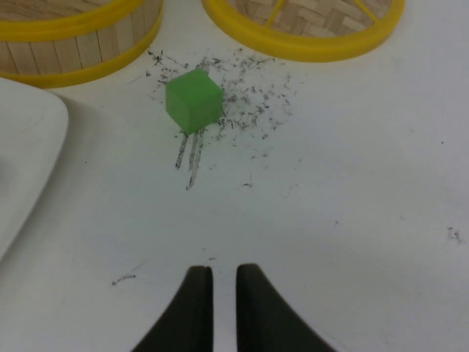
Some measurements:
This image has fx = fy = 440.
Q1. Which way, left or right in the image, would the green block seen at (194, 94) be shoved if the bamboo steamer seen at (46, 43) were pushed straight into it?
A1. right

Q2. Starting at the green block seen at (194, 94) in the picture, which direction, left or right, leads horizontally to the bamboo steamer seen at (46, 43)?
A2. left

